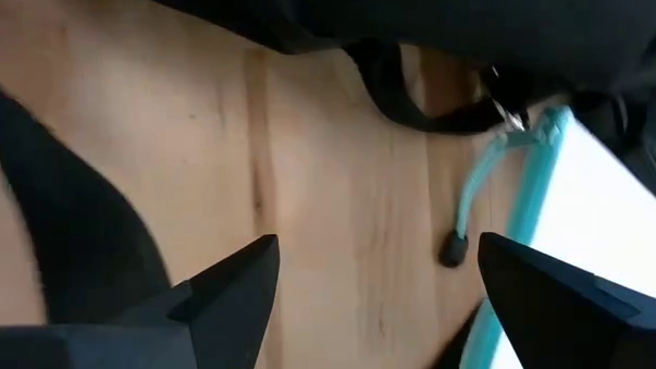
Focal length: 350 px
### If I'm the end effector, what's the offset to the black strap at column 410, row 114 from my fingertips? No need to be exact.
Right 1 in, up 1 in and forward 3 in

